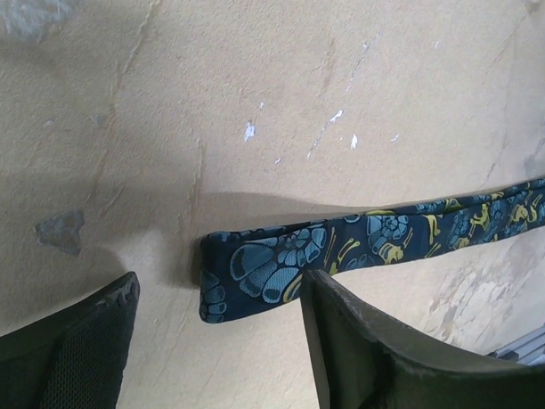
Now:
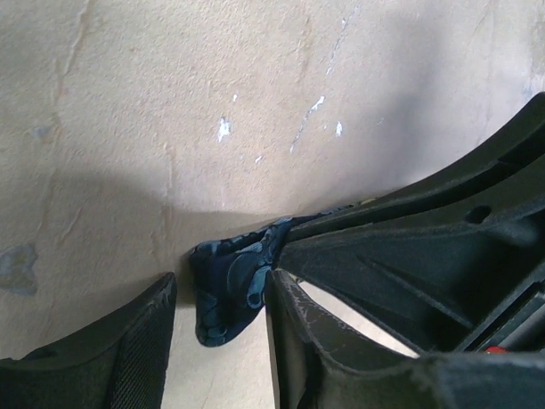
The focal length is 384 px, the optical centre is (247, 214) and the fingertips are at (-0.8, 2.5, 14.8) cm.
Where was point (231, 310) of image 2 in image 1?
[232, 291]
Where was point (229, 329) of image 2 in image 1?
[229, 308]
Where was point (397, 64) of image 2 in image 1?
[414, 87]
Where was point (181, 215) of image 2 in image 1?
[205, 202]
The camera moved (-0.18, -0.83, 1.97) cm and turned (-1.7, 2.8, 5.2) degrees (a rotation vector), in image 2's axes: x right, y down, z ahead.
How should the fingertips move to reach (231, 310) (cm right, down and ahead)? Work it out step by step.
In image 1: (232, 291)
Lens distortion: small
Without the rotation = (232, 291) rotated by (1.7, -2.8, -5.2) degrees = (220, 281)
Disparity in y = 281 − 310 = -29 px
Pixels from centre = 281 − 214 = 67 px
Depth = (focal length × move down − pixels from centre × move ahead) / disparity = (384 × (-0.83) − 67 × 1.97) / (-29) = (-318.72 − 131.99) / (-29) = -450.71 / (-29) = 15.5 cm
Right of the camera = (x − centre x) × depth / focal length = (231 − 247) × 15.5 / 384 = -0.6 cm
Down from the camera = (y − centre y) × depth / focal length = (310 − 214) × 15.5 / 384 = 3.9 cm
From the fingertips = (right, down, depth) − fingertips = (-0.6, 3.9, 15.5) − (-0.8, 2.5, 14.8) = (0.2, 1.4, 0.7) cm
Between the fingers? maybe
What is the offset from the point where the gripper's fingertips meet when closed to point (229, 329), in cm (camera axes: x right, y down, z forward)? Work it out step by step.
In image 1: (229, 308)
Lens distortion: small
Without the rotation = (229, 308) rotated by (1.7, -2.8, -5.2) degrees = (218, 298)
Disparity in y = 298 − 329 = -31 px
Pixels from centre = 298 − 214 = 84 px
Depth = (focal length × move down − pixels from centre × move ahead) / disparity = (384 × (-0.83) − 84 × 1.97) / (-31) = (-318.72 − 165.48) / (-31) = -484.2 / (-31) = 15.6 cm
Right of the camera = (x − centre x) × depth / focal length = (229 − 247) × 15.6 / 384 = -0.7 cm
Down from the camera = (y − centre y) × depth / focal length = (329 − 214) × 15.6 / 384 = 4.7 cm
From the fingertips = (right, down, depth) − fingertips = (-0.7, 4.7, 15.6) − (-0.8, 2.5, 14.8) = (0.1, 2.2, 0.8) cm
Between the fingers? no
